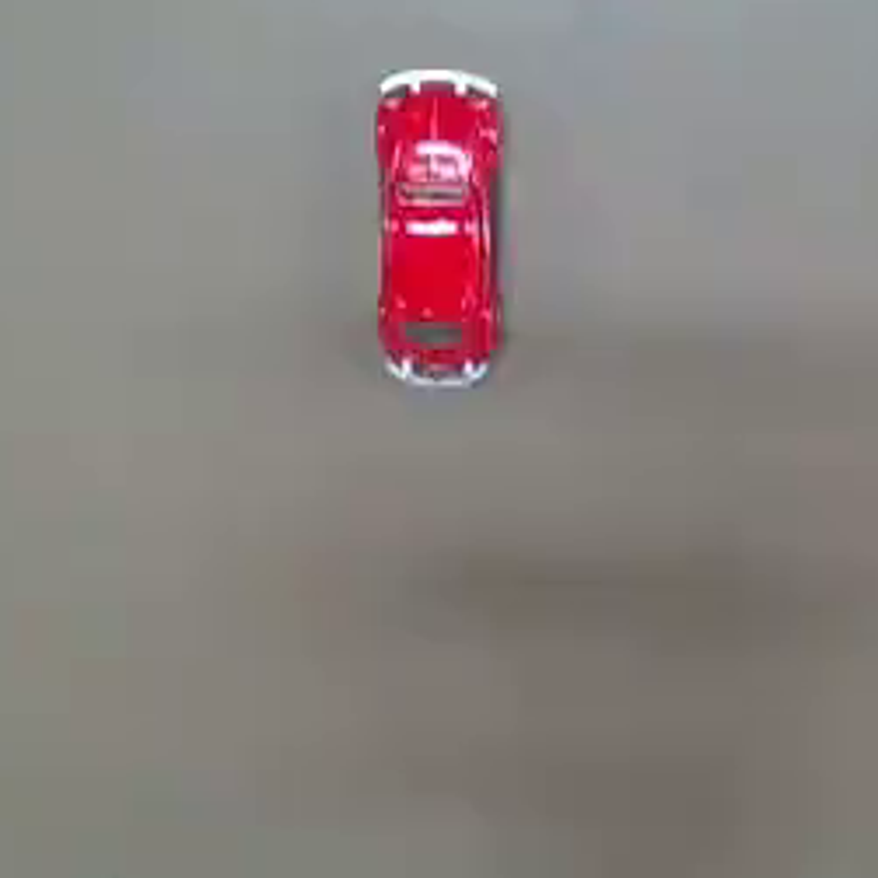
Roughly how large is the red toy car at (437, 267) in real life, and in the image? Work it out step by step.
Physical size: about 11.7 cm
Opposite edges: (437, 71), (437, 386)
Apparent size = 386 - 71 = 315 px
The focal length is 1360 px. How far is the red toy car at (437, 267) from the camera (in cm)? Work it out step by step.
Distance = focal length * physical size / apparent size = 1360 * 11.7 / 315 = 50.5 cm
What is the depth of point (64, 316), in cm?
53.5
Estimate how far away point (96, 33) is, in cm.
50.2
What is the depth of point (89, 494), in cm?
55.7
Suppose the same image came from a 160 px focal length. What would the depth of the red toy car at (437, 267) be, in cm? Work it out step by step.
Distance = focal length * physical size / apparent size = 160 * 11.7 / 315 = 5.9 cm
